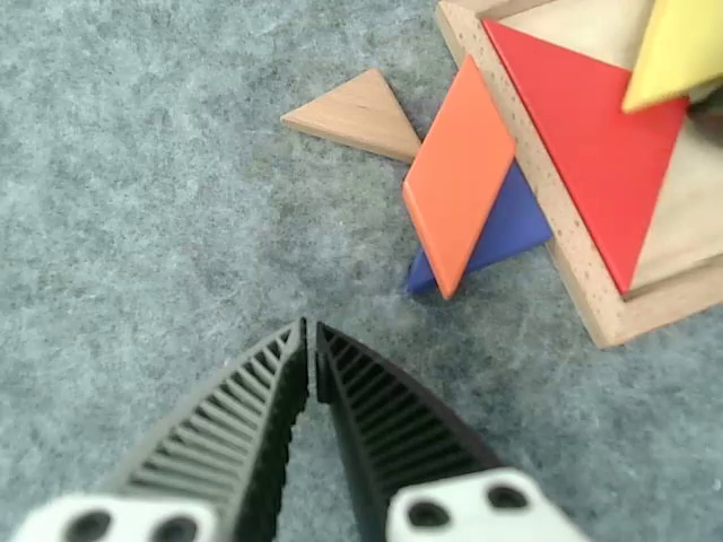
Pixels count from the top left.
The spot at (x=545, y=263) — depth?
14.3 centimetres
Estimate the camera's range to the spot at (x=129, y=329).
13.6 centimetres
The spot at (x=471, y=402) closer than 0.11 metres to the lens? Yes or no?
No
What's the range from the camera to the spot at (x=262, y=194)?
14.4 centimetres
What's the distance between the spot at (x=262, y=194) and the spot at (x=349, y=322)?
4.3 centimetres
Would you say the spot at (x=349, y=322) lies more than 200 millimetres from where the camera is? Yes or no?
No
